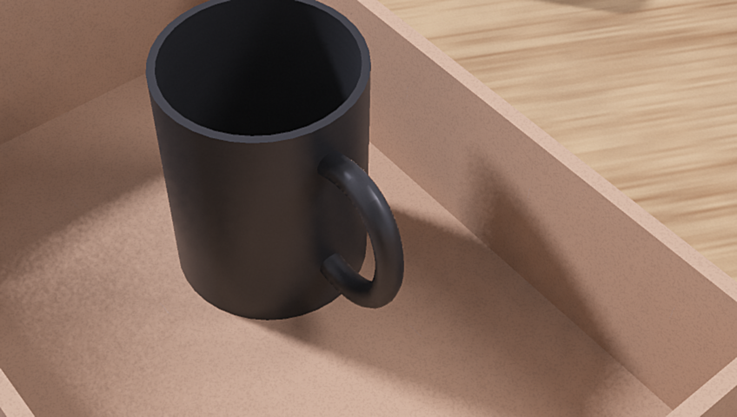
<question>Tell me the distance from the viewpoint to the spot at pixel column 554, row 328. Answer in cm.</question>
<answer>42.7 centimetres</answer>
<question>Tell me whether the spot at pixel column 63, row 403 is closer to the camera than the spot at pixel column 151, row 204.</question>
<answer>yes</answer>
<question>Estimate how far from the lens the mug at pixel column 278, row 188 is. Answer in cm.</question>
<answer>37.1 centimetres</answer>
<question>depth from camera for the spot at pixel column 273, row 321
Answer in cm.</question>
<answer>42.7 centimetres</answer>
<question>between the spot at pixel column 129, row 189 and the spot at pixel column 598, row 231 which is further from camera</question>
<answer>the spot at pixel column 129, row 189</answer>
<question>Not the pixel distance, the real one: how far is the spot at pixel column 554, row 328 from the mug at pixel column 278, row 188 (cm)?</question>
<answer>12.6 centimetres</answer>
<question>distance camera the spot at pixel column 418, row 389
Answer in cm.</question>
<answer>40.8 centimetres</answer>
